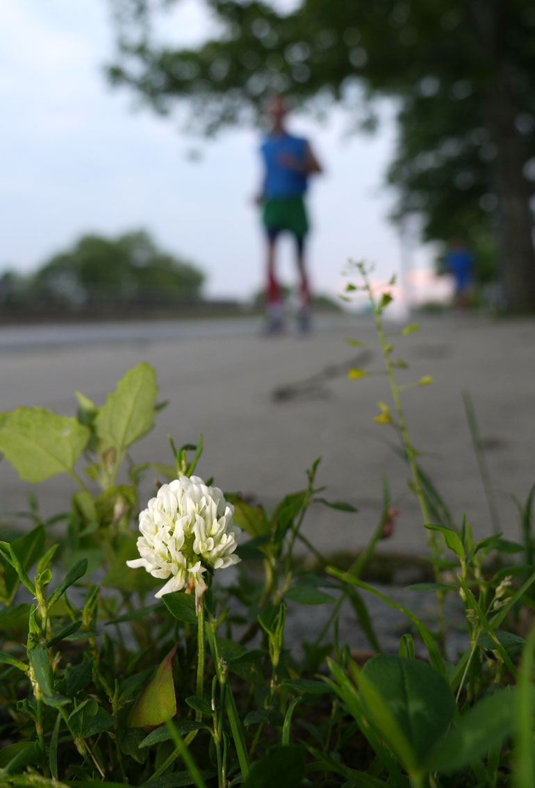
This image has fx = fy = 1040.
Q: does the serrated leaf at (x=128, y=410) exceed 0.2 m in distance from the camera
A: Yes.
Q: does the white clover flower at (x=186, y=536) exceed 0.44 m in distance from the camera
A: No.
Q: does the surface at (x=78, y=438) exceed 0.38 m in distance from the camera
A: No.
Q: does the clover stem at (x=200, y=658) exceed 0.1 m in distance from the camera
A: Yes.
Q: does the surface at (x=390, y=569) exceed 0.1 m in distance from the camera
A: Yes.
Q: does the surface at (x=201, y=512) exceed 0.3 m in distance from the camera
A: No.
